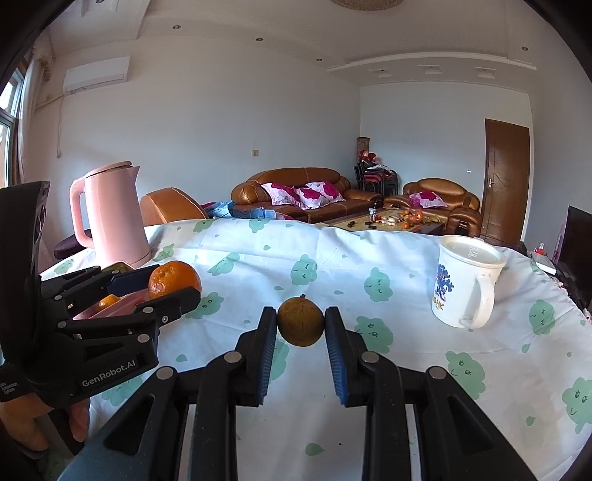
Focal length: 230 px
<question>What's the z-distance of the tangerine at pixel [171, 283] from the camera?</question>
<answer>15.0 cm</answer>
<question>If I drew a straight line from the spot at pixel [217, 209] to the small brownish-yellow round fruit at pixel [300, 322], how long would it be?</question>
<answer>149.3 cm</answer>
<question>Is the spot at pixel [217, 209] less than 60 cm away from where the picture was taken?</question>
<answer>No</answer>
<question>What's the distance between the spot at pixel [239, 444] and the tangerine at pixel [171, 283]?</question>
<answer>13.3 cm</answer>
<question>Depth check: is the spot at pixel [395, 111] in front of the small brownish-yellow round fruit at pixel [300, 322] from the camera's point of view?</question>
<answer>No</answer>
